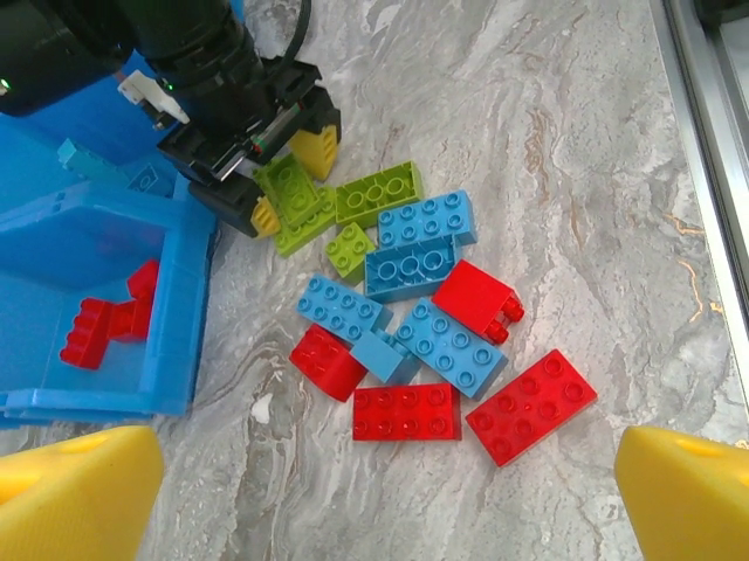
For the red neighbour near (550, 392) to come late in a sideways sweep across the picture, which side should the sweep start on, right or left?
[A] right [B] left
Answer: [B]
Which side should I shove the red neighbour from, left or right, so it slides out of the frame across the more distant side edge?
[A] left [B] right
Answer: [B]
